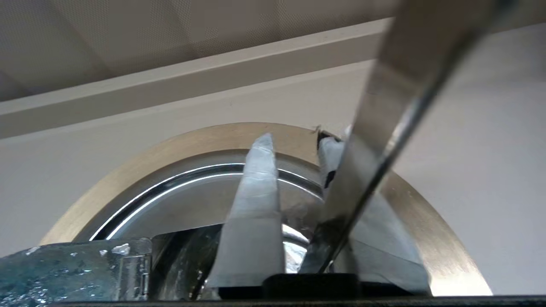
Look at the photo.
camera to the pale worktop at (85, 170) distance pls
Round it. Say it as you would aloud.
nine inches
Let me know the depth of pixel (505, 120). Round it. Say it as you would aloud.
eight inches
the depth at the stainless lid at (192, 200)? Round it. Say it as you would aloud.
eight inches
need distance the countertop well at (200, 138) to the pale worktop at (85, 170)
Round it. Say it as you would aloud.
four inches
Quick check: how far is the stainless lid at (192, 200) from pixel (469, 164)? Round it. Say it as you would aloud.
eight inches
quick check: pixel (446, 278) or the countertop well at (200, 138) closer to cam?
pixel (446, 278)
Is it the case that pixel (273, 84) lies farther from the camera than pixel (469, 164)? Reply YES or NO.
YES
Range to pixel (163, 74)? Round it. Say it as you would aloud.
nine inches
